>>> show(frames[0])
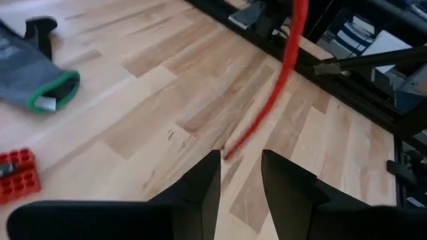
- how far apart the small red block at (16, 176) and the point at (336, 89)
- approximately 54.3 centimeters
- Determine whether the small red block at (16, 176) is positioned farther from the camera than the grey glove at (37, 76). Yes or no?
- no
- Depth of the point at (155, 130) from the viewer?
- approximately 29.1 centimeters
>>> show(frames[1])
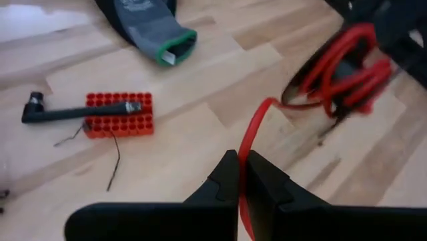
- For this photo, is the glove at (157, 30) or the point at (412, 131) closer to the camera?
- the glove at (157, 30)
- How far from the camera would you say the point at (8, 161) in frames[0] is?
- approximately 20.4 centimeters
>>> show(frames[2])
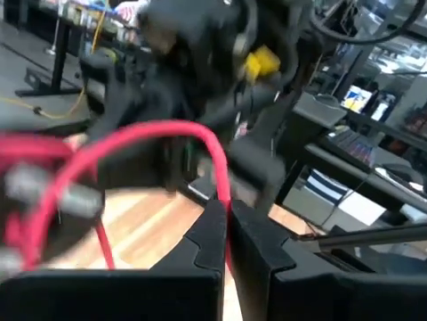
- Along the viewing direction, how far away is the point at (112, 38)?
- approximately 207.3 centimeters
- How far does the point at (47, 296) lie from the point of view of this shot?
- approximately 3.4 centimeters
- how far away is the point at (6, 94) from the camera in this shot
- approximately 238.6 centimeters
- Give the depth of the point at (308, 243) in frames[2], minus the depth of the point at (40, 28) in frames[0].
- 22.1 centimeters
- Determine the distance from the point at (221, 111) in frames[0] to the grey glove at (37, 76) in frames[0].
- approximately 24.5 centimeters
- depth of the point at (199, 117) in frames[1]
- approximately 25.5 centimeters
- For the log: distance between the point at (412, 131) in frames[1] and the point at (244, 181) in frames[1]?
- approximately 38.9 centimeters
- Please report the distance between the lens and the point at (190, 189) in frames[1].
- approximately 21.5 centimeters
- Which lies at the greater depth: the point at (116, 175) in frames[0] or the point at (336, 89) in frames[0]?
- the point at (336, 89) in frames[0]
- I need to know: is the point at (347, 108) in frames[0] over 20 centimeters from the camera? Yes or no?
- yes
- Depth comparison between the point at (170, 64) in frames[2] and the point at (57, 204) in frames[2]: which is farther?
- the point at (170, 64) in frames[2]
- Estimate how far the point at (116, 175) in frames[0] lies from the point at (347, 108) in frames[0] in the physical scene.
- approximately 47.2 centimeters
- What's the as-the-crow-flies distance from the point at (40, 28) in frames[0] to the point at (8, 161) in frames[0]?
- approximately 20.6 centimeters
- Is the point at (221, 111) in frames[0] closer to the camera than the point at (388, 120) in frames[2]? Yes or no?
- yes
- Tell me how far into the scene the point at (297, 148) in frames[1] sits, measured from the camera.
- approximately 26.9 centimeters
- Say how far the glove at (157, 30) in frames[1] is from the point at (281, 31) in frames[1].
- approximately 21.7 centimeters
